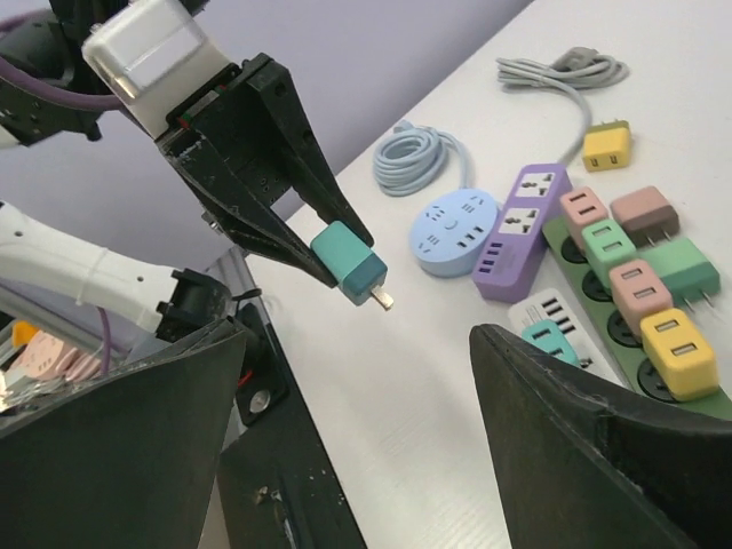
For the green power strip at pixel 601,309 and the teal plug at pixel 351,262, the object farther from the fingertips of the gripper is the green power strip.
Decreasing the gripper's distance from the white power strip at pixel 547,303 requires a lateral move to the right.
